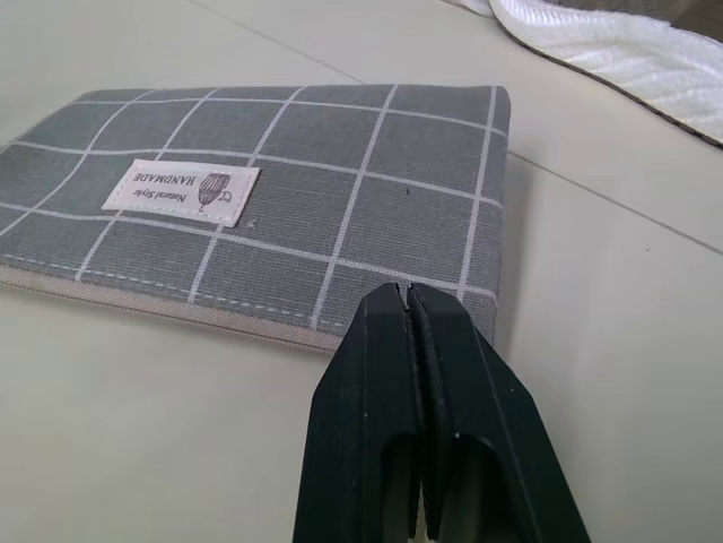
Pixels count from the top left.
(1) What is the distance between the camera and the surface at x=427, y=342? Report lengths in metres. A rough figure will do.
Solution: 0.07 m from the camera.
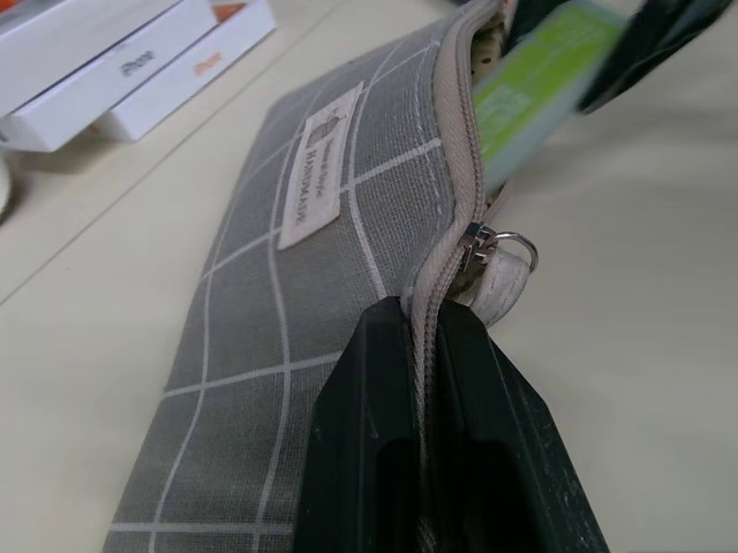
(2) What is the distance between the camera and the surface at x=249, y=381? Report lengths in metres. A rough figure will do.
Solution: 0.12 m from the camera.
